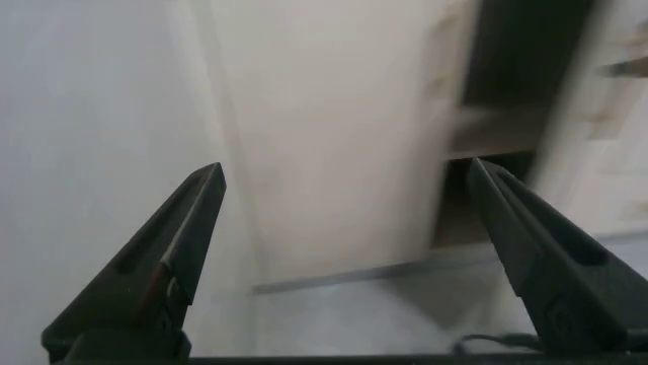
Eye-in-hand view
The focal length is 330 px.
Operator: The shelf at pixel (x=486, y=132) — depth?
Robot: 63.4cm
Operator: I need the actual distance from the closed door at pixel (x=335, y=132) to the shelf at pixel (x=486, y=132), not the on-screen one.
Robot: 30.0cm
Operator: Tell me if point (x=332, y=25) is beyond 19cm from the camera. Yes or no?
Robot: Yes
Operator: how far apart point (x=555, y=179) and point (x=327, y=258)
Robot: 55.7cm
Operator: Which is more close to camera, point (x=242, y=23) or the closed door at pixel (x=335, y=132)?
Robot: Point (x=242, y=23)
